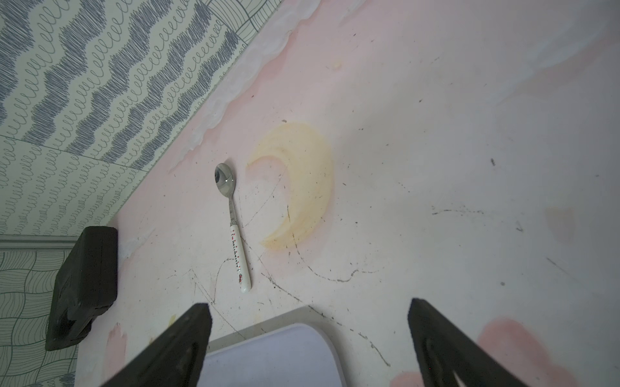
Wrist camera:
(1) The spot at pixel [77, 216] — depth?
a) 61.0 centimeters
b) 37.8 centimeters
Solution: a
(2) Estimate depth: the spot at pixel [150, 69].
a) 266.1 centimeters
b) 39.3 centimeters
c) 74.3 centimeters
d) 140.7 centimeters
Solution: b
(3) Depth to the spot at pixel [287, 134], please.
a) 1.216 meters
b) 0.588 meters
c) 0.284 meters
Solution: c
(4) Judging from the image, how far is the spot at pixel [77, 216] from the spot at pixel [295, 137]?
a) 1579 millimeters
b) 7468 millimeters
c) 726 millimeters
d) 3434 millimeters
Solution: c
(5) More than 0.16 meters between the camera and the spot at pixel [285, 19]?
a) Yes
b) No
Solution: a
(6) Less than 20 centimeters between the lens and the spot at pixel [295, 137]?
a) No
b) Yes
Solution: a
